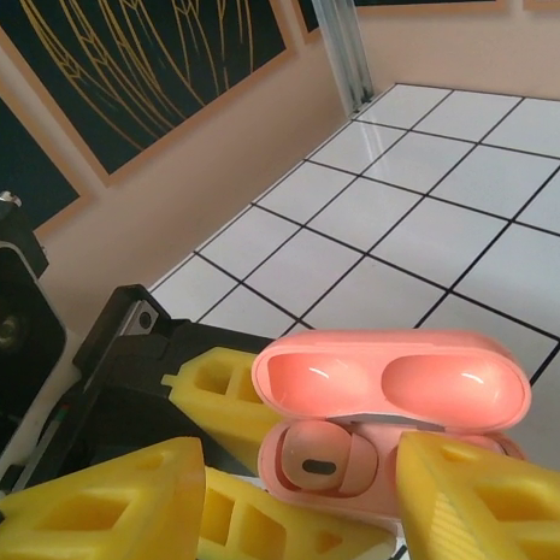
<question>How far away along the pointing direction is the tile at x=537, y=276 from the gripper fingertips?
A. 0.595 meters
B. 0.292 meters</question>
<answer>B. 0.292 meters</answer>
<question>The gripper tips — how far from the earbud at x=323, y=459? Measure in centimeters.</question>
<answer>1.4 centimeters</answer>
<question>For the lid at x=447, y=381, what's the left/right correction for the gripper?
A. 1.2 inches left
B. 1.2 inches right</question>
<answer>B. 1.2 inches right</answer>
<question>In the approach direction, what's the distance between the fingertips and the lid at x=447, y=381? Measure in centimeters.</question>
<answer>1.1 centimeters</answer>
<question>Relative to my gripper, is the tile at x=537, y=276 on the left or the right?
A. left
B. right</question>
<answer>B. right</answer>
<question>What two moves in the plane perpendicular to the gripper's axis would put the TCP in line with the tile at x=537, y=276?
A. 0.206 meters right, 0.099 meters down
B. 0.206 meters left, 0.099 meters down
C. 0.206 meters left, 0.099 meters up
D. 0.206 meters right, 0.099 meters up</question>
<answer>A. 0.206 meters right, 0.099 meters down</answer>
